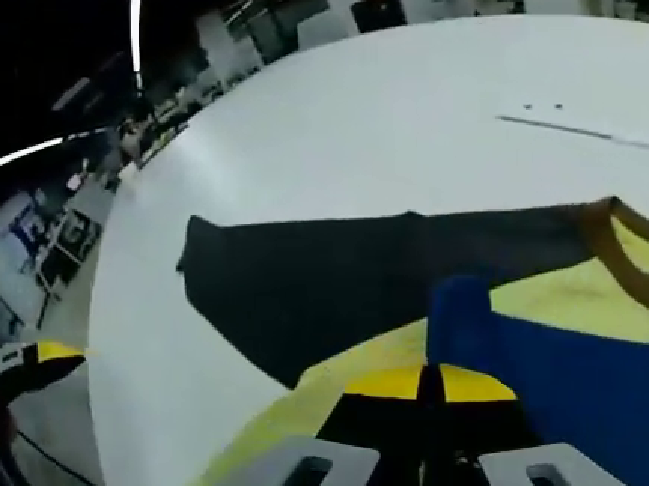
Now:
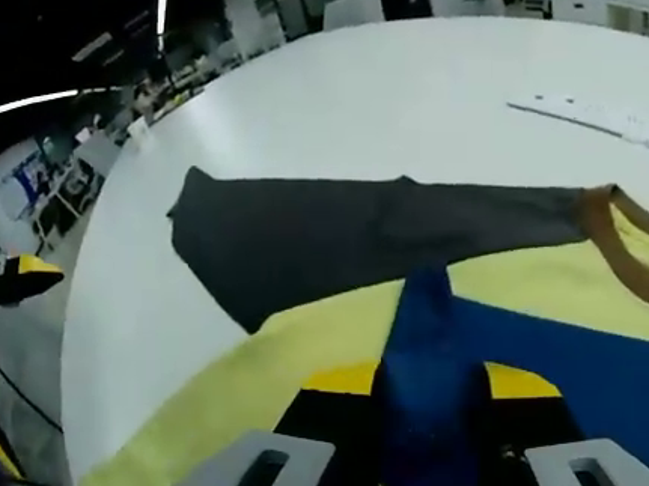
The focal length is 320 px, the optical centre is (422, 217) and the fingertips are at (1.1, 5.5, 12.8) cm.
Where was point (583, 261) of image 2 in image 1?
[592, 278]
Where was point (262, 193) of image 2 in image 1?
[271, 238]
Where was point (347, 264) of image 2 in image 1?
[370, 307]
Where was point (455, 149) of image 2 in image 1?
[453, 174]
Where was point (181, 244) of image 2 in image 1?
[197, 299]
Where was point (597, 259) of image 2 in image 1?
[604, 275]
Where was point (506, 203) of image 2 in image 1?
[513, 228]
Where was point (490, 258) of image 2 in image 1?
[505, 287]
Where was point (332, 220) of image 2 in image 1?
[346, 263]
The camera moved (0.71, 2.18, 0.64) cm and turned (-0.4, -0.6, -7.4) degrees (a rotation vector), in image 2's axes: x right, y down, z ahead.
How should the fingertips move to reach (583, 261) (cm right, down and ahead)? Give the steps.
Match in image 1: (592, 278)
Lens distortion: too large to triangulate
Estimated depth: about 14.8 cm
Right of the camera: about 8.2 cm
Down from the camera: about 2.2 cm
From the fingertips = (right, down, depth) - fingertips = (8.2, 2.2, 14.8) - (1.1, 5.5, 12.8) = (7.1, -3.3, 2.0) cm
Is that point where the fingertips would close? no
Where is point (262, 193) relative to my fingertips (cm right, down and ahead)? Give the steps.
Match in image 1: (271, 238)
Lens distortion: too large to triangulate
Estimated depth: about 26.2 cm
Right of the camera: about -14.4 cm
Down from the camera: about -2.2 cm
From the fingertips = (right, down, depth) - fingertips = (-14.4, -2.2, 26.2) - (1.1, 5.5, 12.8) = (-15.5, -7.7, 13.4) cm
Is that point where the fingertips would close? no
